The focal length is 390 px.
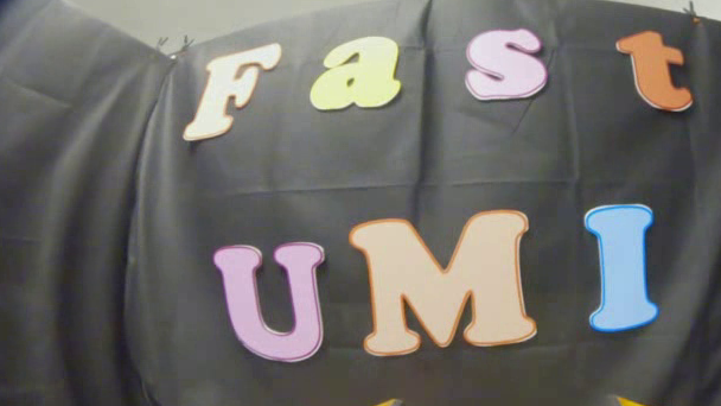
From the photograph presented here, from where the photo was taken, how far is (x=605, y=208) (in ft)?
2.306

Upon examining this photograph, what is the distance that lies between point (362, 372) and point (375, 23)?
0.993m

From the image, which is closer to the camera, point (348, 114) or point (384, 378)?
point (384, 378)

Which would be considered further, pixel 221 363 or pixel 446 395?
pixel 221 363

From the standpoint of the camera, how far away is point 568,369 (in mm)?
658

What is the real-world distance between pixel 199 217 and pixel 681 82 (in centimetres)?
132.4

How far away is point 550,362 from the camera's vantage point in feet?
2.202

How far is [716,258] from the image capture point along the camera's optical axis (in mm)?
588

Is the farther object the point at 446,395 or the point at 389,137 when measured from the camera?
the point at 389,137

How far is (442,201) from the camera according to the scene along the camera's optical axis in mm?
799

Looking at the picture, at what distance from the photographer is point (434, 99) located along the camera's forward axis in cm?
86.5

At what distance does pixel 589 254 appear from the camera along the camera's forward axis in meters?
0.695

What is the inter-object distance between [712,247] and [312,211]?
3.032ft

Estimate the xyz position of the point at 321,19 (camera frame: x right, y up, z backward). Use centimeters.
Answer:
(-16.7, 60.8, -103.4)

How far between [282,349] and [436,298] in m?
0.396

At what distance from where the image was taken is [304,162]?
920 millimetres

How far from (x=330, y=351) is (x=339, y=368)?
0.154 ft

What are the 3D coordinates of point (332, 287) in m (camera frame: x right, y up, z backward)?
(-0.067, -0.204, -0.830)

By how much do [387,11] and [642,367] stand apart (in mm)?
1231

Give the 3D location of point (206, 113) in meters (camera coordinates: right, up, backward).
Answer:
(-0.476, 0.302, -1.063)

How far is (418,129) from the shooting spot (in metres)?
0.850
